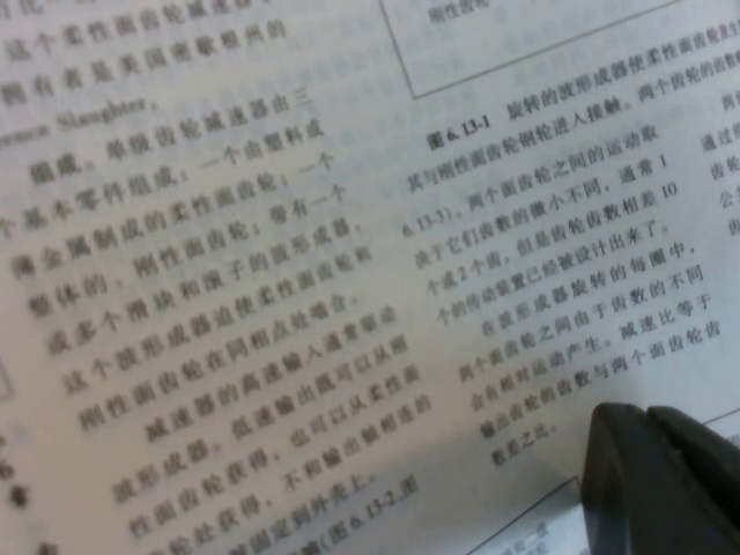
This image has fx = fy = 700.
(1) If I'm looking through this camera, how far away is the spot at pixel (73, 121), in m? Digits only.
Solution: 0.09
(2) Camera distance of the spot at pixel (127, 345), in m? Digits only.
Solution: 0.10
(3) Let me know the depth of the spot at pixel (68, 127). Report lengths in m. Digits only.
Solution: 0.09
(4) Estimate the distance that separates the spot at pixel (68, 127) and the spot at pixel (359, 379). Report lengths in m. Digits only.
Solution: 0.05
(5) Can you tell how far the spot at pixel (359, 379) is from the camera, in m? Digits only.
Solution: 0.11
